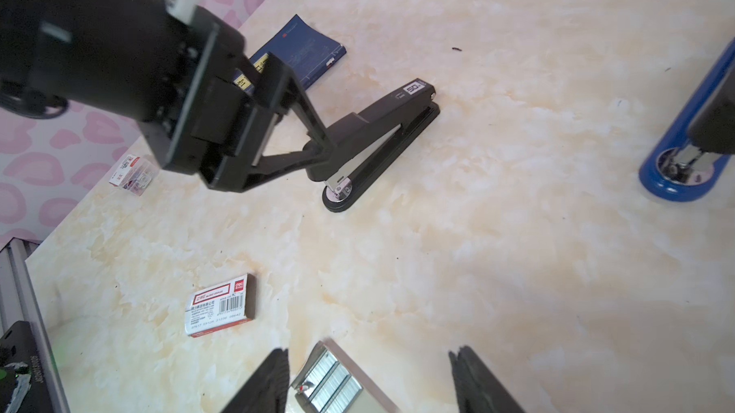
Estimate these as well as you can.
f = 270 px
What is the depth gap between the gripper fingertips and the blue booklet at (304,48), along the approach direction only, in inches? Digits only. 16.3
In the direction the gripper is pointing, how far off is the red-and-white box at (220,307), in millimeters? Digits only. 130
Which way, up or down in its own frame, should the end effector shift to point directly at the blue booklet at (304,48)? up
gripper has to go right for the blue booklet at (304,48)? No.
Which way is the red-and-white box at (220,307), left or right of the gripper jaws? left
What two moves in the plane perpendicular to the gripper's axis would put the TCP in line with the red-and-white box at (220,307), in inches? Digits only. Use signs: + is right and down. (-5.4, 4.2)
